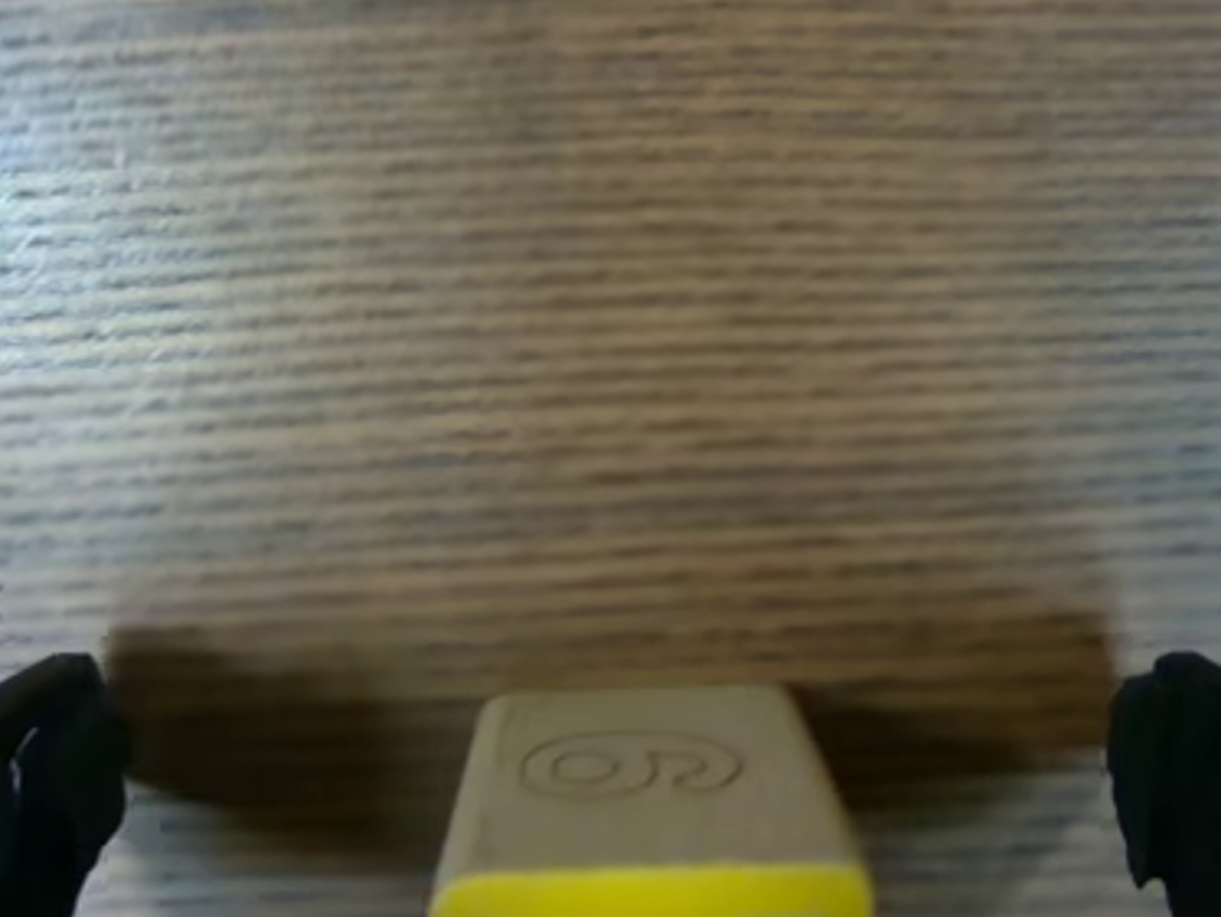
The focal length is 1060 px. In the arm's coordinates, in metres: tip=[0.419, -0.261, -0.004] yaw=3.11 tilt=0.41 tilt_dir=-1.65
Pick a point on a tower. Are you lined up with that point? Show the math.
Tower: pixel (648, 801)
Going straight down, the gripper lands at: (622, 713)
Error right in the picture: about 0.002 m
Error up in the picture: about 0.000 m
Picture right, in the arm's axes = (cos(yaw), sin(yaw)) = (cos(3.11), sin(3.11)) = (-1.000, 0.032)
Picture up, in the arm's axes = (-sin(yaw), cos(yaw)) = (-0.032, -1.000)
Move = error right * picture right + error up * picture up = 0.002 * (-1.000, 0.032) + 0.000 * (-0.032, -1.000) = (-0.002, 0.000) m
Target = tip + move = (0.419, -0.261) + (-0.002, 0.000) = (0.417, -0.261) m
Distance to move = sqrt((-0.002)^2 + 0.000^2) = 0.002 m
Lined up (within 0.02 m)? 0.002 < 0.02, so yes
